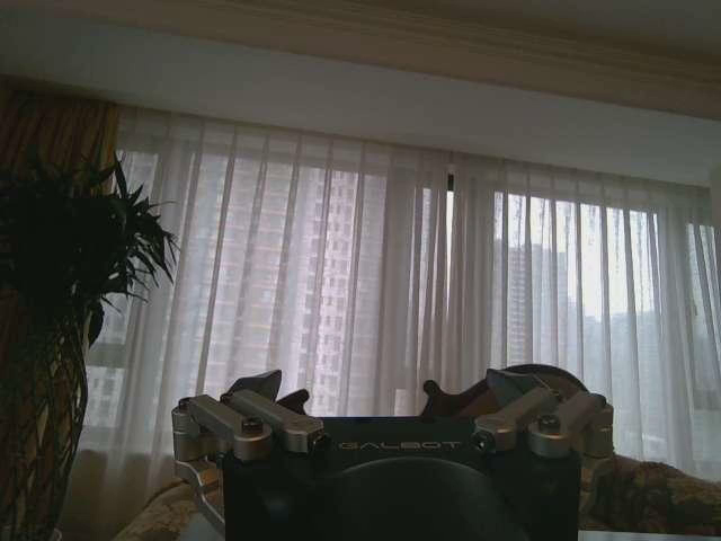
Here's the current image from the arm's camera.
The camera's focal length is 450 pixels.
The extra depth of point <539, 264> over point <493, 41> is 3 feet.
Point <493, 361> has a depth from the camera of 8 feet.
Point <505, 247> sits 9 feet from the camera.
From where the picture was taken, point <612, 327> is about 9 feet away.
In camera coordinates, point <488, 228> has a depth of 9 feet.
In the real scene, point <505, 247> and point <493, 41> are separated by 4 feet, point to point.
In this image, the depth of point <327, 238> is roughly 9 feet.
Measured in 3D, the distance from point <488, 228> to point <327, 238> is 3 feet.
